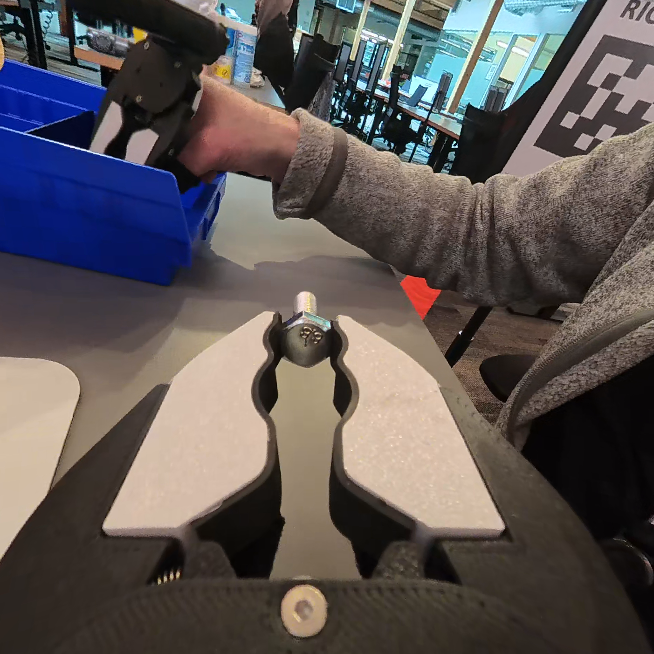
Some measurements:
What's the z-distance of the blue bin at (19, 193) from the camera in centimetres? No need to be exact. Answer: 27 cm.
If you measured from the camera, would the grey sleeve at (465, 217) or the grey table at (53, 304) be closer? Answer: The grey table.
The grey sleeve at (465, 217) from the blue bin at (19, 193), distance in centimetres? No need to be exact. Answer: 39 cm.
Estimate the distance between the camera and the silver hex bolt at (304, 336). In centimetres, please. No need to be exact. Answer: 12 cm.
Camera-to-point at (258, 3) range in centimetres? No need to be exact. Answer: 229 cm.
